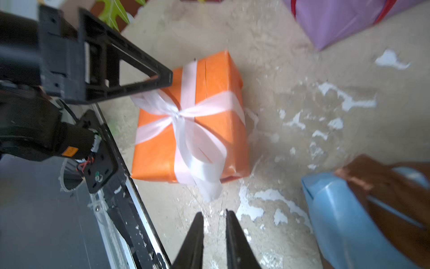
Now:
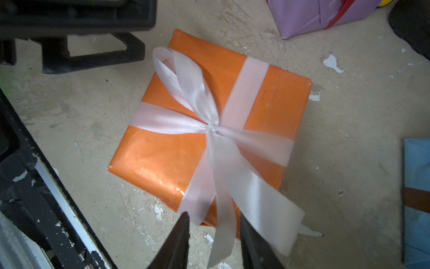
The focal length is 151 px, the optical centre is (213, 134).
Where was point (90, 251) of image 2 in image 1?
[156, 253]
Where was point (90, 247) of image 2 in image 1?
[156, 249]
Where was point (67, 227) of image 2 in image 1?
[142, 230]
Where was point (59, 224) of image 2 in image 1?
[137, 227]
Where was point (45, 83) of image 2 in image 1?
[132, 125]
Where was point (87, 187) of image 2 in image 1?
[154, 200]
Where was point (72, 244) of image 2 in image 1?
[145, 244]
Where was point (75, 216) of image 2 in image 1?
[147, 222]
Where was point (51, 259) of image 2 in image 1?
[133, 255]
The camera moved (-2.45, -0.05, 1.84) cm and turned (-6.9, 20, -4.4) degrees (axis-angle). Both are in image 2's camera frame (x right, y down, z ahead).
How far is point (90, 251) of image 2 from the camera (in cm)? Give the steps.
Match in image 1: (156, 253)
Lens distortion: small, but non-square pixels can throw off triangulation
Estimated depth ≈ 17.8 cm
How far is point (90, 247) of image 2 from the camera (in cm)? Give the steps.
Match in image 1: (156, 249)
Lens distortion: small, but non-square pixels can throw off triangulation
Estimated depth ≈ 17.8 cm
